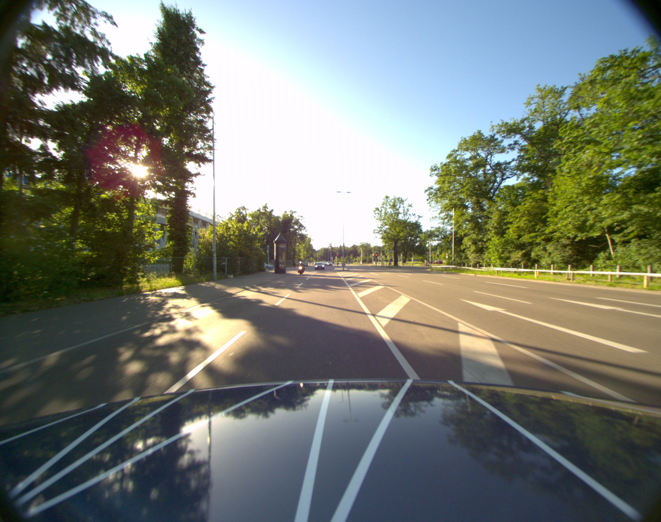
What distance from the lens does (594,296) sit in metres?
9.66

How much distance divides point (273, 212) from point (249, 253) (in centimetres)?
4344

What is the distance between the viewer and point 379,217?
58.6 m

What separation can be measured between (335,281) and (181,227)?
49.6 feet

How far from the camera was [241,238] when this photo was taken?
28396 mm

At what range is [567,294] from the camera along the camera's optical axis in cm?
1005

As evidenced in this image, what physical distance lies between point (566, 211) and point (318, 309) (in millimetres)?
22476

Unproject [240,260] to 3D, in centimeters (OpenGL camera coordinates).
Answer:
(-1064, 42, -2707)

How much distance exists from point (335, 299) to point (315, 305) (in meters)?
1.58

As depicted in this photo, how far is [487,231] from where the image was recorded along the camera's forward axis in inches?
1301

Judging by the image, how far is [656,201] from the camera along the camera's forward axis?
16.1 metres

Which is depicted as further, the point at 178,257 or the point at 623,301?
the point at 178,257

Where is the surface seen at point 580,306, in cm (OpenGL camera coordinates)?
(801, -138, -747)

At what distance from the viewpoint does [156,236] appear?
700 inches

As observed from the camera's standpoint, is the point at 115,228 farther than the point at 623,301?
Yes

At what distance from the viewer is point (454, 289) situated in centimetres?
1182

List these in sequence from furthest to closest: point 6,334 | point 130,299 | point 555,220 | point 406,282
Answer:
point 555,220 → point 406,282 → point 130,299 → point 6,334

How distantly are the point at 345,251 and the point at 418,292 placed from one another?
46223mm

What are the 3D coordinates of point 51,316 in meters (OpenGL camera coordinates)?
(-9.41, -1.78, -7.81)

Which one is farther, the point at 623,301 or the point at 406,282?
the point at 406,282

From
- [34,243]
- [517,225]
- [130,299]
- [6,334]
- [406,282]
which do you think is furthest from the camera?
[517,225]

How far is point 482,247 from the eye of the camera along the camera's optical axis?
1340 inches

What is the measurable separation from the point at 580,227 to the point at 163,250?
32.0 m
